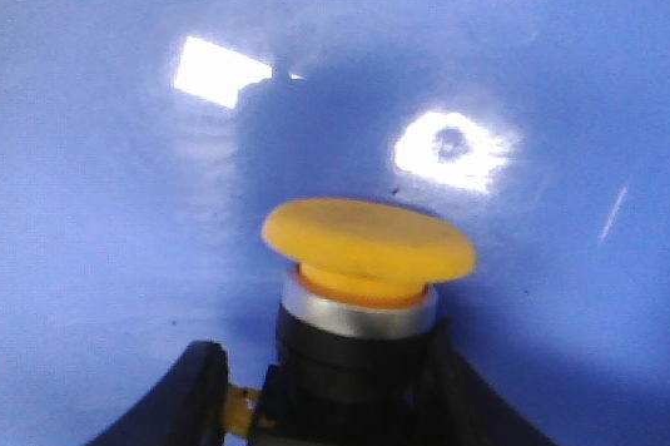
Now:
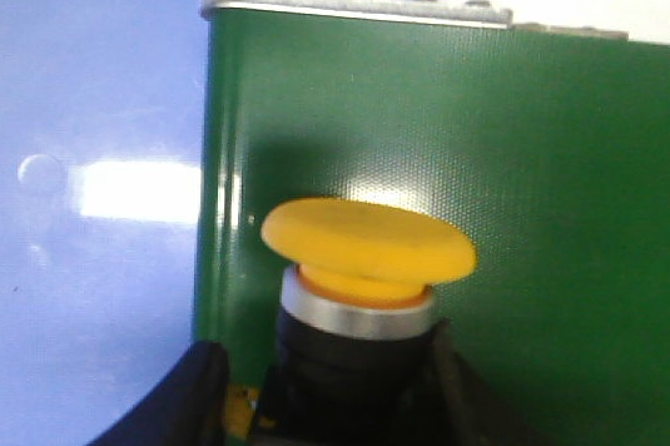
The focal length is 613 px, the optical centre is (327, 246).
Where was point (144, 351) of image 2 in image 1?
[541, 327]
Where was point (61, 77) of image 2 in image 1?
out of view
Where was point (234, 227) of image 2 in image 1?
moved
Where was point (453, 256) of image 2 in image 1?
moved
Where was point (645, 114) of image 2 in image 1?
out of view
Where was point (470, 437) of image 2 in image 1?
on the gripper
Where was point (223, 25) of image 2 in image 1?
out of view
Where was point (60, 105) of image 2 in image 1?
out of view
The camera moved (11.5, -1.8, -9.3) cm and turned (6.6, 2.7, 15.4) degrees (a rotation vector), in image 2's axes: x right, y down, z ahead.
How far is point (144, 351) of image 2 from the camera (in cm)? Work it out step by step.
Match in image 1: (541, 327)
Lens distortion: small
Without the rotation = (541, 327) rotated by (-6.6, -2.7, -15.4) degrees = (536, 341)
Shift in x = 536 - 144 = 392 px
Pixels from centre = 536 - 327 = 209 px
Depth = (focal length * move right - pixels from centre * move ahead) / shift = (613 * 11.5 - 209 * (-9.3)) / 392 = (7049.5 - (-1943.7)) / 392 = 8993.2 / 392 = 22.9 cm
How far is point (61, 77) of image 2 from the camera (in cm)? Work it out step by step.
Match in image 1: out of view, so can't triangulate
Depth by eye: about 22.2 cm
